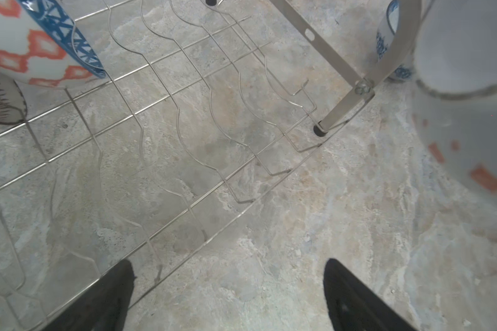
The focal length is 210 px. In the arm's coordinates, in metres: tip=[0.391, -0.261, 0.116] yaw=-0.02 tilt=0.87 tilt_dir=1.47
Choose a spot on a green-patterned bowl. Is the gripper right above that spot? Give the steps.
Green-patterned bowl: pixel (476, 57)
Where the gripper would land: (214, 258)
Gap right in the image ≈ 0.062 m
Gap up in the image ≈ 0.055 m
Image right, in the arm's axes = (cos(yaw), sin(yaw)) = (cos(-0.02), sin(-0.02)) = (1.000, -0.020)
Image up, in the arm's axes = (-sin(yaw), cos(yaw)) = (0.020, 1.000)
Move = gap right × image right + gap up × image up = 0.062 × (1.000, -0.020) + 0.055 × (0.020, 1.000) = (0.063, 0.054) m
Goal = tip + move = (0.391, -0.261) + (0.063, 0.054) = (0.454, -0.207) m
Length of the move = √(0.063² + 0.054²) = 0.083 m
Lined up (within 0.02 m)? 0.083 ≥ 0.02, so no
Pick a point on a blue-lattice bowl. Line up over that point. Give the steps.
Blue-lattice bowl: pixel (0, 32)
Where the gripper would land: (214, 258)
Gap right in the image ≈ -0.114 m
Gap up in the image ≈ 0.100 m
Image right, in the arm's axes = (cos(yaw), sin(yaw)) = (cos(-0.02), sin(-0.02)) = (1.000, -0.020)
Image up, in the arm's axes = (-sin(yaw), cos(yaw)) = (0.020, 1.000)
Move = gap right × image right + gap up × image up = -0.114 × (1.000, -0.020) + 0.100 × (0.020, 1.000) = (-0.112, 0.102) m
Goal = tip + move = (0.391, -0.261) + (-0.112, 0.102) = (0.279, -0.159) m
Length of the move = √((-0.112)² + 0.102²) = 0.151 m
Already lined up (within 0.02 m)? 0.151 ≥ 0.02, so no
